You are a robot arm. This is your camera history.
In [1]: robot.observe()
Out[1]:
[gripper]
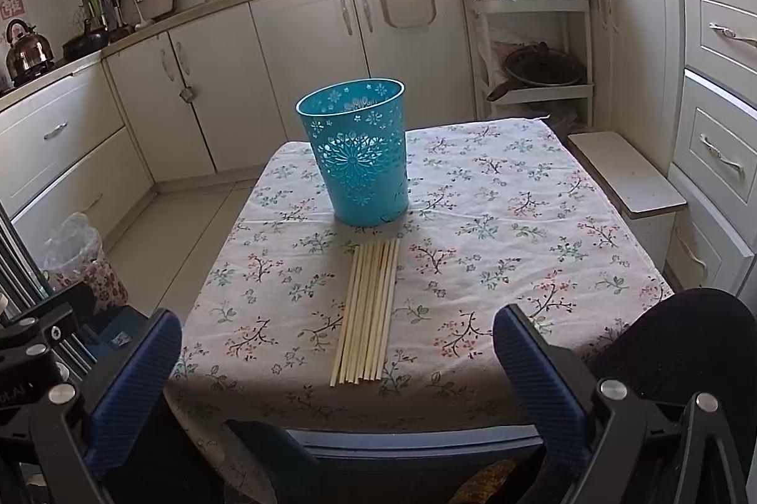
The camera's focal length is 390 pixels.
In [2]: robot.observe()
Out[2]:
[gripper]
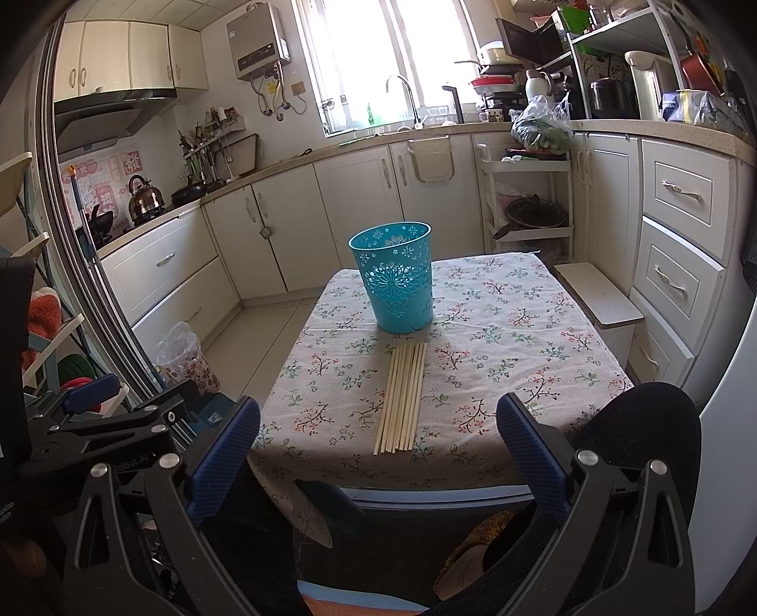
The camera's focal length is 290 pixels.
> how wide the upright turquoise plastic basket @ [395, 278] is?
4.4 in
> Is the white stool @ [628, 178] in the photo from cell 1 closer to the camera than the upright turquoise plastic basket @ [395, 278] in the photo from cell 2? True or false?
False
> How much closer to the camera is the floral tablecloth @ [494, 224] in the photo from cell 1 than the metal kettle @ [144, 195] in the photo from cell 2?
28.8 in
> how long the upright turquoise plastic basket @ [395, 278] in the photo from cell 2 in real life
7.8 in
